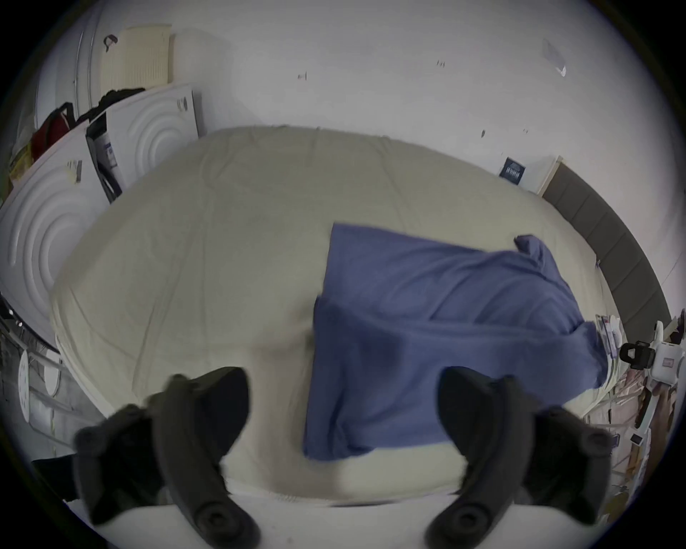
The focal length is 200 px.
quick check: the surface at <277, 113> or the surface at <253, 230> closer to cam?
Going with the surface at <253, 230>.
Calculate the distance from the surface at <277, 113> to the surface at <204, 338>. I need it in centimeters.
About 112.5 cm.
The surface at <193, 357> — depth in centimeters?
The camera is 18.3 cm from the surface at <193, 357>.
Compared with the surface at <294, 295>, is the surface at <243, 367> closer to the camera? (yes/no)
yes
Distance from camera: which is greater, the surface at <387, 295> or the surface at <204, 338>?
Probably the surface at <387, 295>.
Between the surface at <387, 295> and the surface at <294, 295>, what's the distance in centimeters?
About 12.1 cm, straight-line.
